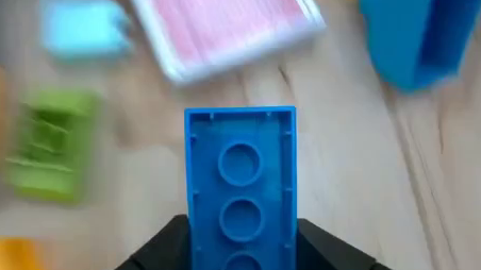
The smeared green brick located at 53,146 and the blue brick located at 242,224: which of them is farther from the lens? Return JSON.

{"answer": "smeared green brick"}

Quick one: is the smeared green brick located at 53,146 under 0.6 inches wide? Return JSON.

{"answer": false}

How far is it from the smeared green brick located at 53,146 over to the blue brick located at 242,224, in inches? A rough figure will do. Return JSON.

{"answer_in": 5}

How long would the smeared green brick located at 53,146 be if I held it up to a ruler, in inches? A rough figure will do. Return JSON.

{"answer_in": 2}

